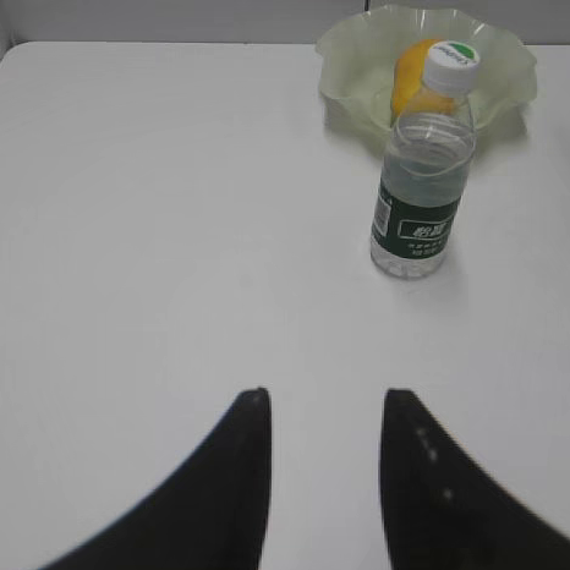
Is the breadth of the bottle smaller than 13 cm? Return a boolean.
True
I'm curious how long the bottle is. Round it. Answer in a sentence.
It measures roughly 17 cm.
